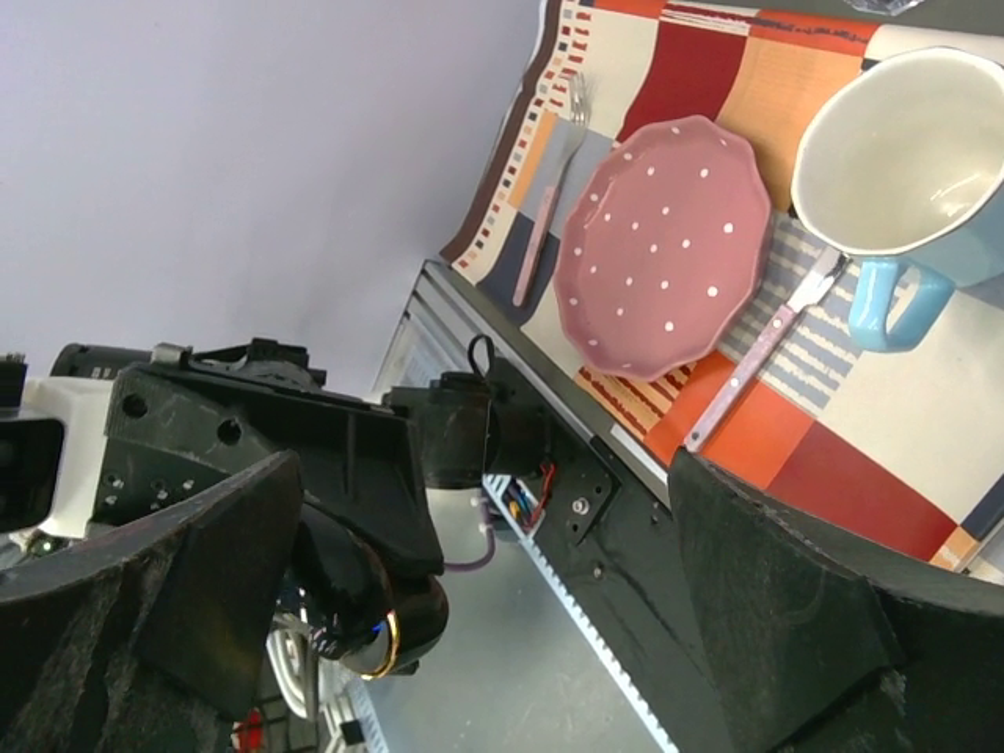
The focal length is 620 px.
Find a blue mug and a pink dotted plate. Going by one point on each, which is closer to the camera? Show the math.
Blue mug: at (898, 179), depth ≈ 29.2 cm
Pink dotted plate: at (664, 242), depth ≈ 46.1 cm
Compare the depths: 29.2 < 46.1
Closer: blue mug
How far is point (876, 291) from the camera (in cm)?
25.3
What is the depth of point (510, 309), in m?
0.612
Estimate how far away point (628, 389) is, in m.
0.479
